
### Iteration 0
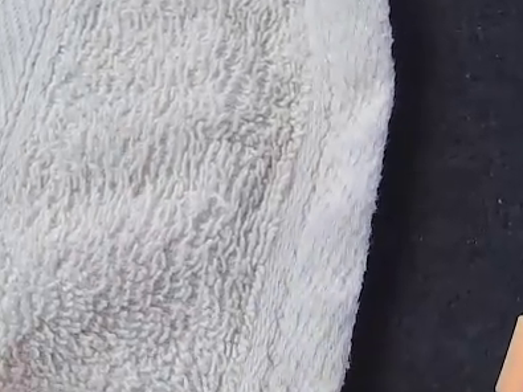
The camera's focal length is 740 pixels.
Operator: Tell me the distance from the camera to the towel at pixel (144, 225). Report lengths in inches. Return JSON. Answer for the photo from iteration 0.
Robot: {"value_in": 4.9}

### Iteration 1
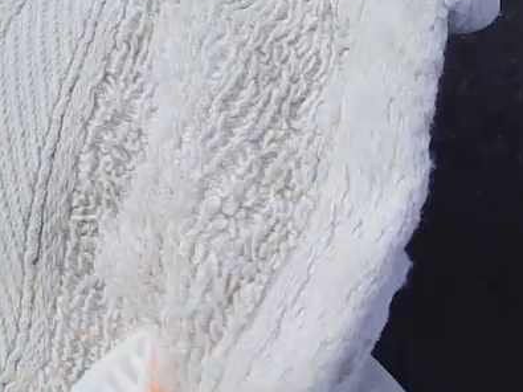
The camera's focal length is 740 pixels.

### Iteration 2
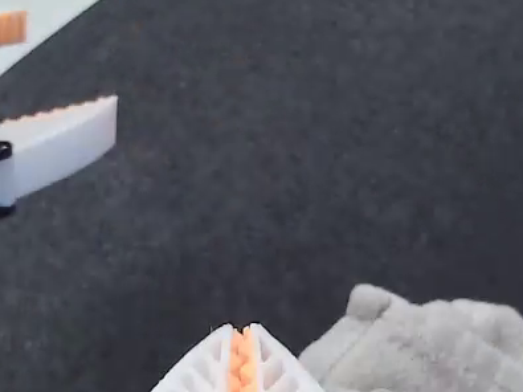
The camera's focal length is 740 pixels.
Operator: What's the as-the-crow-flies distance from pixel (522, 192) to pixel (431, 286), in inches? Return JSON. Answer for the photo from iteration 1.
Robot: {"value_in": 0.9}
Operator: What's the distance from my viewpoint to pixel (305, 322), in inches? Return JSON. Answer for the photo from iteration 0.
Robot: {"value_in": 4.7}
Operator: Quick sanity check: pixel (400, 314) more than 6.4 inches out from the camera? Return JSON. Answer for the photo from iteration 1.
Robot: {"value": false}
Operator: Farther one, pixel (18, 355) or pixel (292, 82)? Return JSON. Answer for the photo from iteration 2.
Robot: {"value": "pixel (292, 82)"}
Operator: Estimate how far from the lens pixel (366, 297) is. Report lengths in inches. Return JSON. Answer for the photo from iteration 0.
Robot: {"value_in": 4.9}
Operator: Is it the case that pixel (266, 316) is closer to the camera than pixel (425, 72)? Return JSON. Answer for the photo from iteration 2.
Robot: {"value": true}
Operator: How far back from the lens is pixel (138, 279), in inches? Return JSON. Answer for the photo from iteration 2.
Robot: {"value_in": 12.8}
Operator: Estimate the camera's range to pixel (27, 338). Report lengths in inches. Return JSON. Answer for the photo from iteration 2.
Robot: {"value_in": 12.6}
